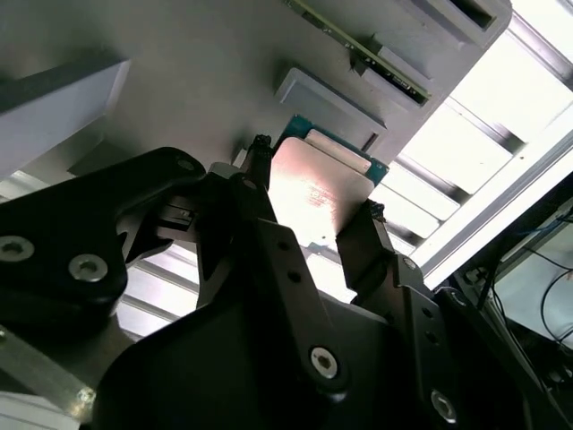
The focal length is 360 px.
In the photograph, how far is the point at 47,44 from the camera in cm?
16.9

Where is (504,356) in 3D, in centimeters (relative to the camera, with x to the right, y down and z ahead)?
(5.6, 3.6, 8.9)

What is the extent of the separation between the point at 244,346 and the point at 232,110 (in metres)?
0.141

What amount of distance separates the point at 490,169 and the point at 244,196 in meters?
0.169

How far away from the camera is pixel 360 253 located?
0.451 feet

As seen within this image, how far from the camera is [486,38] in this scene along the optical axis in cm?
14.1

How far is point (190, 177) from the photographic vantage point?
102 mm

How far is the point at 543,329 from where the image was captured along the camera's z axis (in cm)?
134.3

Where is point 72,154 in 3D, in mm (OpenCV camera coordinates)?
(-120, -33, 199)

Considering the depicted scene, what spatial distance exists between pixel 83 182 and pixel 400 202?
182 millimetres

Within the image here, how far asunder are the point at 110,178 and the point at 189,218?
0.99 inches

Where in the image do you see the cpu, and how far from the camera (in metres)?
[320, 190], 0.142 metres

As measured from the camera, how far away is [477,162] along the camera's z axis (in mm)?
204

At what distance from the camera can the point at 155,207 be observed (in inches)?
3.86

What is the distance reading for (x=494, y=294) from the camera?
1212mm

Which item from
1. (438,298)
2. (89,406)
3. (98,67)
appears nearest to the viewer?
(89,406)

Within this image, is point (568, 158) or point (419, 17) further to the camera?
point (568, 158)

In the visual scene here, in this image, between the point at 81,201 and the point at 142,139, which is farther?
the point at 142,139
